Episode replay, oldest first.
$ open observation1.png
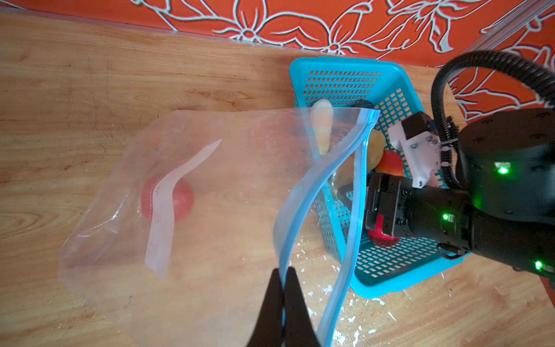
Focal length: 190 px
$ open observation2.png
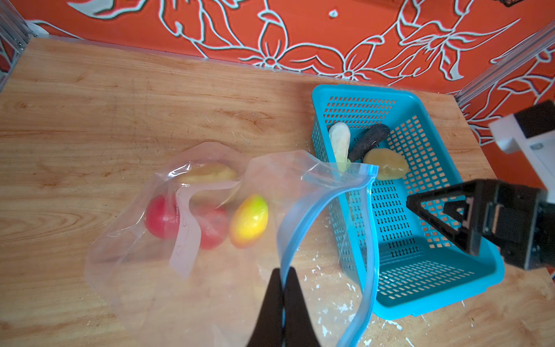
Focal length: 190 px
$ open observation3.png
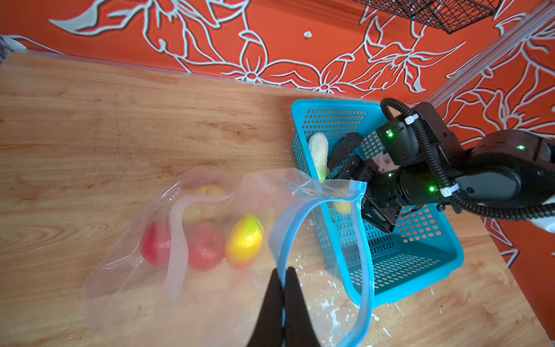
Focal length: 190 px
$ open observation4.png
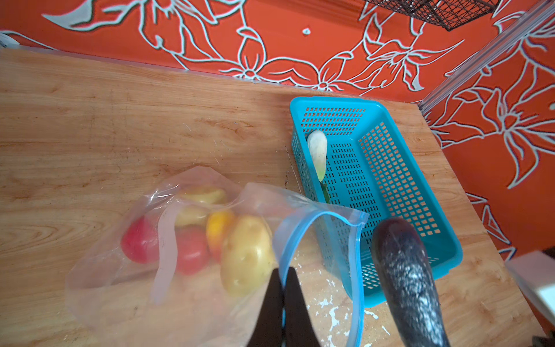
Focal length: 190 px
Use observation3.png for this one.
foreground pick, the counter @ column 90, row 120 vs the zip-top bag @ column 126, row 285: The zip-top bag.
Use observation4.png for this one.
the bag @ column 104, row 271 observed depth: 27.6 cm.
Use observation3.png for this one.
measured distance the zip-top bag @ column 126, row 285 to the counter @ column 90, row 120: 28.9 cm.
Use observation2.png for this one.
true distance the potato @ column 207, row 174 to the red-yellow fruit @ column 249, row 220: 13.9 cm.
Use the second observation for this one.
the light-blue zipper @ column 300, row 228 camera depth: 7.4 cm.
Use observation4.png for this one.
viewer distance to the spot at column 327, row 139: 51.1 cm.
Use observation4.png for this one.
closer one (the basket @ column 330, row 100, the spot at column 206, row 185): The spot at column 206, row 185.
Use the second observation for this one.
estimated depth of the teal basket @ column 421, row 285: 28.8 cm.
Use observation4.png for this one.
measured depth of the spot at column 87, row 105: 36.8 cm.
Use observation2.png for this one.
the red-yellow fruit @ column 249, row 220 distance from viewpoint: 25.1 cm.
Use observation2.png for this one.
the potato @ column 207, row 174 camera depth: 34.3 cm.
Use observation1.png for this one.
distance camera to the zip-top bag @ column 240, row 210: 33.2 cm.
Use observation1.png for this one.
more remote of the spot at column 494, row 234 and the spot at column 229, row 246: The spot at column 229, row 246.
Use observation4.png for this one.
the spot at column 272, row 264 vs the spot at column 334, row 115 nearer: The spot at column 272, row 264.
